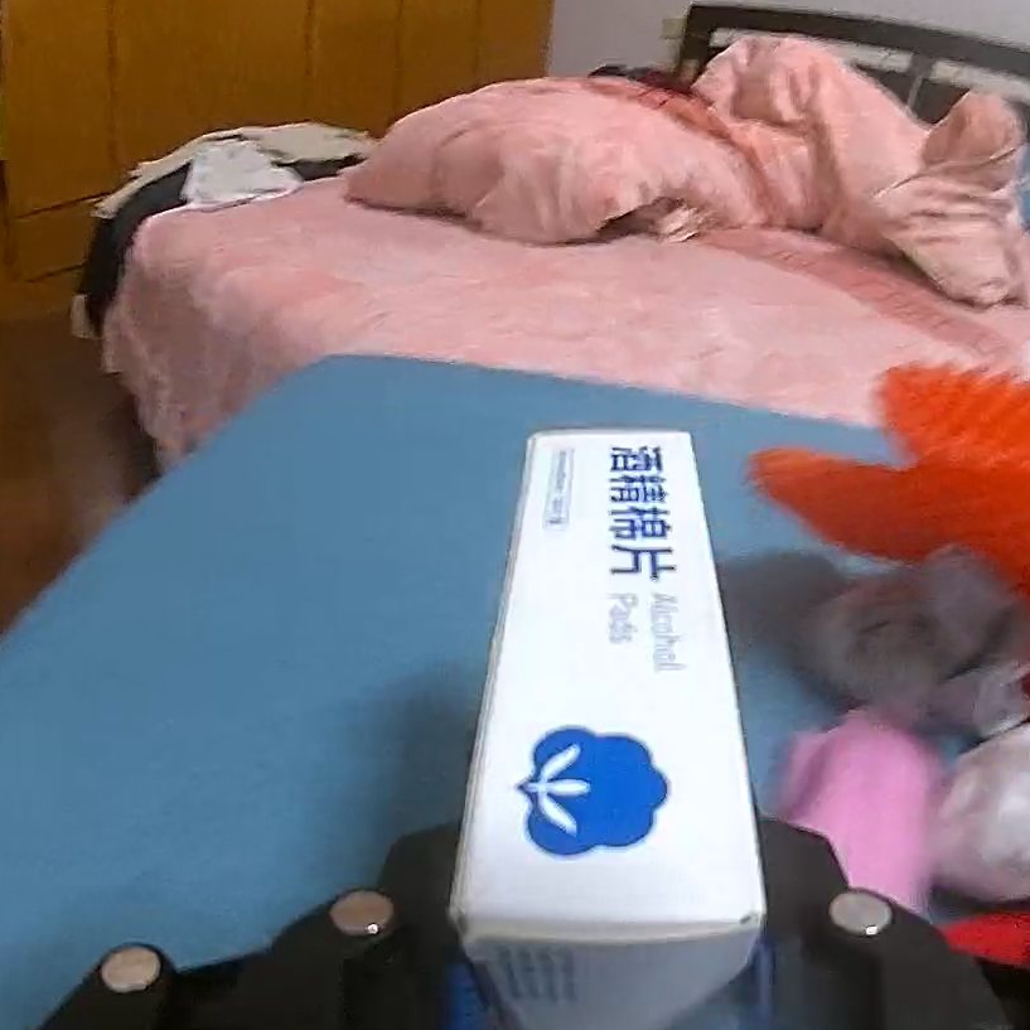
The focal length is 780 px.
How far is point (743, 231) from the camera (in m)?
1.094
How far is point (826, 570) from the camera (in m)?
0.307
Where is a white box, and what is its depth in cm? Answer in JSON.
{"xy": [609, 900], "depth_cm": 7.3}
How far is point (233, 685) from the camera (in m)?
0.227
